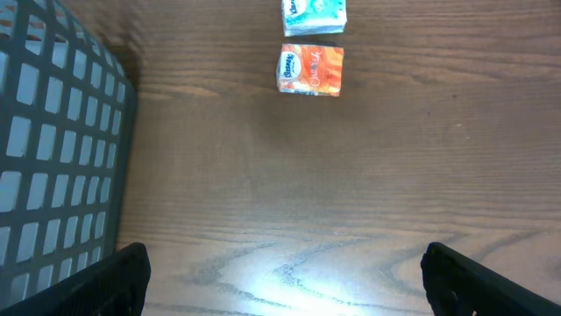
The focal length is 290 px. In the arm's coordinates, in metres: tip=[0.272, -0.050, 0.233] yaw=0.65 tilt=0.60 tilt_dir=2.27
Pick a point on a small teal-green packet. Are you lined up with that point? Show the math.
Small teal-green packet: at (312, 17)
Going straight down, the gripper lands at: (287, 216)
Gap right in the image ≈ 0.028 m
Gap up in the image ≈ 0.232 m
Image right, in the arm's axes = (cos(yaw), sin(yaw)) = (cos(0.65), sin(0.65)) = (0.796, 0.605)
Image up, in the arm's axes = (-sin(yaw), cos(yaw)) = (-0.605, 0.796)
Move = gap right × image right + gap up × image up = 0.028 × (0.796, 0.605) + 0.232 × (-0.605, 0.796) = (-0.118, 0.202) m
Target = tip + move = (0.272, -0.050) + (-0.118, 0.202) = (0.154, 0.152) m
Length of the move = √((-0.118)² + 0.202²) = 0.234 m
Lined up (within 0.02 m)? 0.234 ≥ 0.02, so no
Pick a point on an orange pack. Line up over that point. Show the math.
Orange pack: at (310, 62)
Going straight down, the gripper lands at: (287, 216)
Gap right in the image ≈ 0.026 m
Gap up in the image ≈ 0.176 m
Image right, in the arm's axes = (cos(yaw), sin(yaw)) = (cos(0.65), sin(0.65)) = (0.796, 0.605)
Image up, in the arm's axes = (-sin(yaw), cos(yaw)) = (-0.605, 0.796)
Move = gap right × image right + gap up × image up = 0.026 × (0.796, 0.605) + 0.176 × (-0.605, 0.796) = (-0.086, 0.156) m
Target = tip + move = (0.272, -0.050) + (-0.086, 0.156) = (0.186, 0.106) m
Length of the move = √((-0.086)² + 0.156²) = 0.178 m
Lined up already (within 0.02 m)? 0.178 ≥ 0.02, so no
